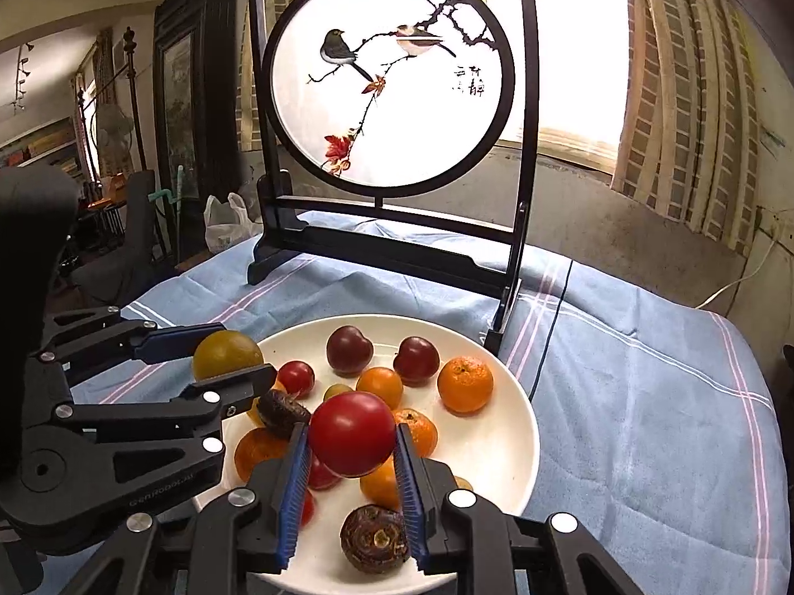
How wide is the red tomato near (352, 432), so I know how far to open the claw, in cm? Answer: 3.0 cm
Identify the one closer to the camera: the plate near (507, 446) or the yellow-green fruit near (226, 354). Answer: The yellow-green fruit
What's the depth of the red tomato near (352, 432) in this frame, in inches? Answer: 4.2 in
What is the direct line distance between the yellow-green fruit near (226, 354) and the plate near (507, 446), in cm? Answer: 20.0 cm
